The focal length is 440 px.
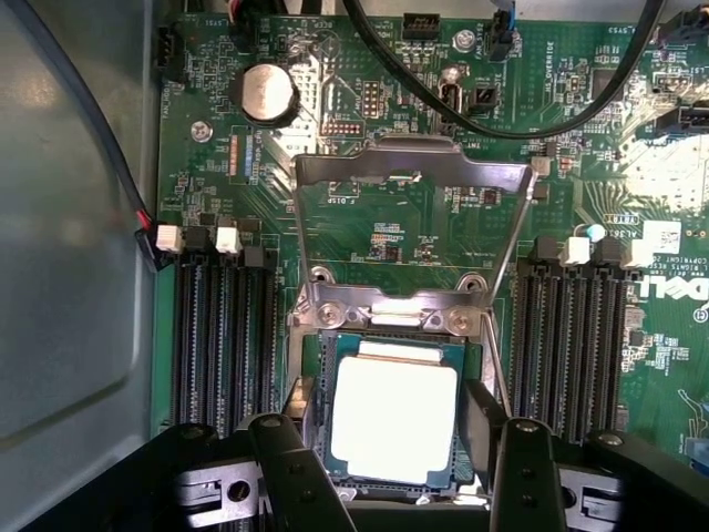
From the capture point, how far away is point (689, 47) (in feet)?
0.500

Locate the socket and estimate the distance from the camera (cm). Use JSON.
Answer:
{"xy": [327, 375], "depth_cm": 15.8}

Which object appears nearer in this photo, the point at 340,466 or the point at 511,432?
the point at 511,432

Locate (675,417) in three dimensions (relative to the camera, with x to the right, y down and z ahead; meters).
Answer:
(0.117, 0.053, 0.157)

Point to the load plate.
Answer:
(410,166)

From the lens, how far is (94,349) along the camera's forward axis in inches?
5.34

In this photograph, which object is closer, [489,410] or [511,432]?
[511,432]

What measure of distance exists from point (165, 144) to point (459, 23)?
116mm

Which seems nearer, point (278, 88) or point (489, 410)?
point (489, 410)

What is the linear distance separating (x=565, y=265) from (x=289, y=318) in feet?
0.318

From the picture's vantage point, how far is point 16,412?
0.106 meters

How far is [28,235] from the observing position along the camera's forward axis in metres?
0.107

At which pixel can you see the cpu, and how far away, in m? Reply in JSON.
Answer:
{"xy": [393, 411], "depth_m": 0.154}

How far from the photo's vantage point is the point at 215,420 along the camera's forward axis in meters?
0.163

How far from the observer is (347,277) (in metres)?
0.161

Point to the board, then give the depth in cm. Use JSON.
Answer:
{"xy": [410, 237], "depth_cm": 15.9}

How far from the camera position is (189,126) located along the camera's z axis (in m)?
0.162

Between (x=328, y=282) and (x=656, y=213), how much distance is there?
120mm

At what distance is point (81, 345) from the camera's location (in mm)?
129

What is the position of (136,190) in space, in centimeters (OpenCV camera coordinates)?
(-7.4, -2.7, 14.7)

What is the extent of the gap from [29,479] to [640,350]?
0.195 metres
